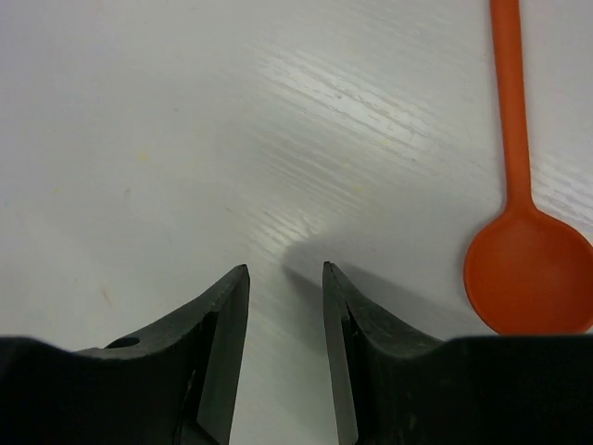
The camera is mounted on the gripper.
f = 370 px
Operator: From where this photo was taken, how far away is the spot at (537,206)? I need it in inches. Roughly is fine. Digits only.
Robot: 5
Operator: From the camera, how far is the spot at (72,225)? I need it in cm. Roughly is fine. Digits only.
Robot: 22
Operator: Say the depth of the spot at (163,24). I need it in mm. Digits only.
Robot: 180
